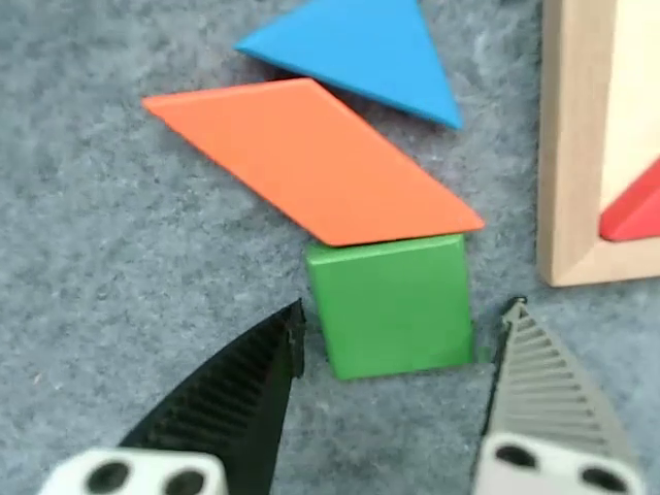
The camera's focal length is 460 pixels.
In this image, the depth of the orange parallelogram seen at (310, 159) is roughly 10cm.
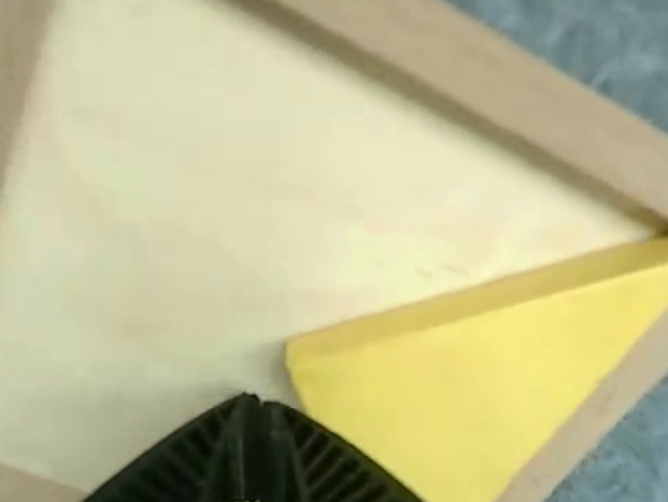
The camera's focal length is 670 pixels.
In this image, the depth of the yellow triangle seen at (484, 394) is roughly 12cm.
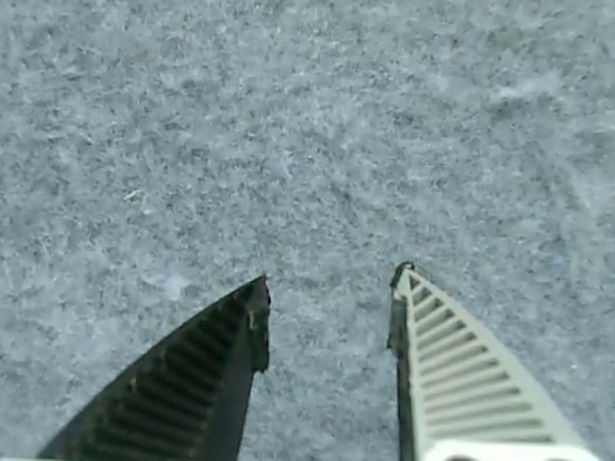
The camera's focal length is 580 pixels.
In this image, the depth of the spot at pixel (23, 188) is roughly 16cm.
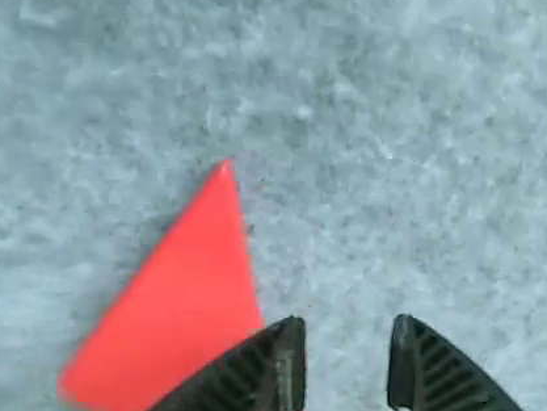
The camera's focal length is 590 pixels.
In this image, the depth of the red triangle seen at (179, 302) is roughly 14cm.
